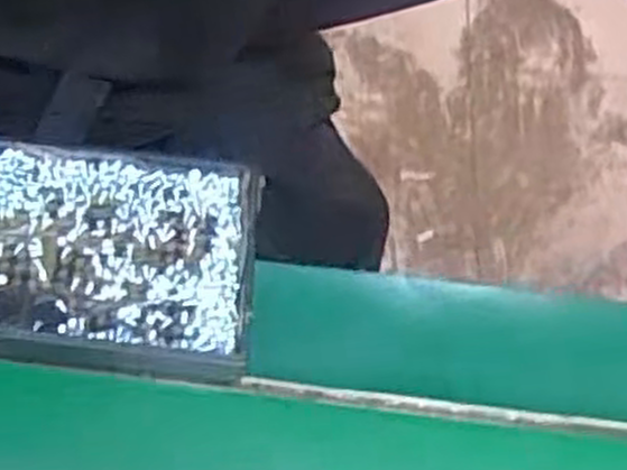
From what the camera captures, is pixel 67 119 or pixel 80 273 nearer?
pixel 80 273

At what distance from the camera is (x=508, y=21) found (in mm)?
1409

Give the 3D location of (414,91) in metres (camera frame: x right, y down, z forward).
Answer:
(0.126, -0.199, 1.330)

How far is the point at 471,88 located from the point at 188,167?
1025 mm

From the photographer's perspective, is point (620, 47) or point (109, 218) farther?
point (620, 47)

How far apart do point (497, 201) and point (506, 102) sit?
0.491 ft

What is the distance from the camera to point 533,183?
1.32 m

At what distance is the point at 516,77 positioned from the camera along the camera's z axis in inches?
53.97

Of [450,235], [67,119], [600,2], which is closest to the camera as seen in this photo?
[67,119]

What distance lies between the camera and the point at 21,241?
0.35m

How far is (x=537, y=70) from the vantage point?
138.2cm

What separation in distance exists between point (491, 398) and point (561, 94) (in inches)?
41.59

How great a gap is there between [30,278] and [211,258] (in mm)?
74

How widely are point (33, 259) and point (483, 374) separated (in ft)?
0.61

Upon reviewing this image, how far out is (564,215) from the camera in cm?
130.6

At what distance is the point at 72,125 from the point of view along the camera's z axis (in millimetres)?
457

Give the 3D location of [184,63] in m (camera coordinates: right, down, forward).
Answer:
(-0.065, -0.084, 0.439)

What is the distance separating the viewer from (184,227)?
0.37m

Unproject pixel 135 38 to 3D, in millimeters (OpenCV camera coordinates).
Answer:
(-87, -95, 427)

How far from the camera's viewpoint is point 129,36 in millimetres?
426

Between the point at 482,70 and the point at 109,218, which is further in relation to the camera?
the point at 482,70

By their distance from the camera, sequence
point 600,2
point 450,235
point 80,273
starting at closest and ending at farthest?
point 80,273 → point 450,235 → point 600,2

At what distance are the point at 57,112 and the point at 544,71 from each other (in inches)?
41.00
